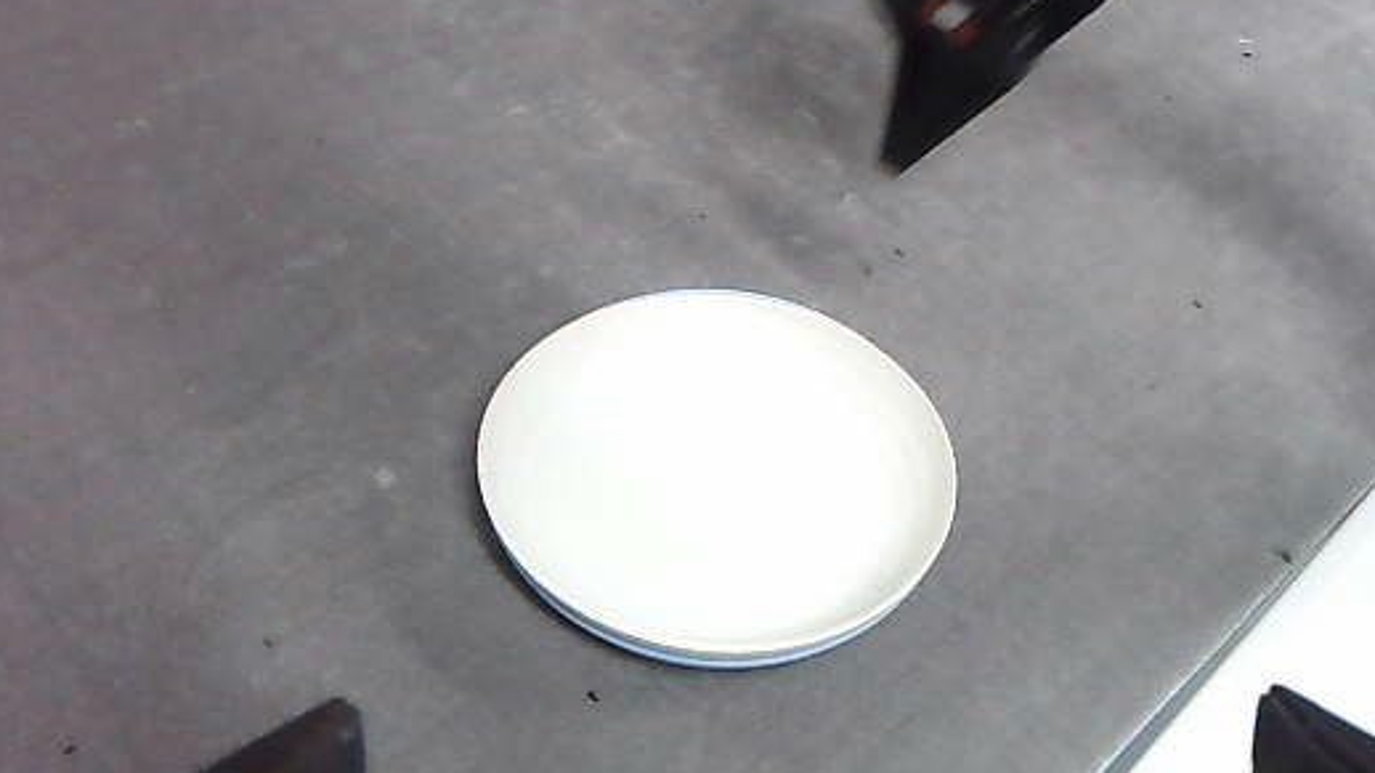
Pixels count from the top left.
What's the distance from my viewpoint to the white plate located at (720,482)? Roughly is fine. 53 centimetres
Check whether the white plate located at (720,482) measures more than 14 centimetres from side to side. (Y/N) Y
